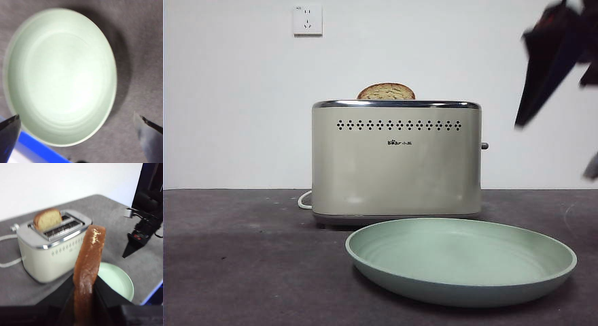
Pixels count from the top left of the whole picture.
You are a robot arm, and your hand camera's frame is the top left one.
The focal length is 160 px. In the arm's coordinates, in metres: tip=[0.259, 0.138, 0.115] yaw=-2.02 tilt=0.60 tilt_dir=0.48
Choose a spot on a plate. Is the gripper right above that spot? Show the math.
Plate: at (61, 75)
Where the gripper would land: (110, 106)
Error right in the picture ≈ -0.087 m
Error up in the picture ≈ 0.042 m
Picture right, in the arm's axes = (cos(yaw), sin(yaw)) = (cos(-2.02), sin(-2.02)) = (-0.434, -0.901)
Picture up, in the arm's axes = (-sin(yaw), cos(yaw)) = (0.901, -0.434)
Move = error right × picture right + error up × picture up = -0.087 × (-0.434, -0.901) + 0.042 × (0.901, -0.434) = (0.076, 0.060) m
Goal = tip + move = (0.259, 0.138) + (0.076, 0.060) = (0.335, 0.198) m
Length of the move = √(0.076² + 0.060²) = 0.097 m
Lined up (within 0.02 m)? 0.097 ≥ 0.02, so no
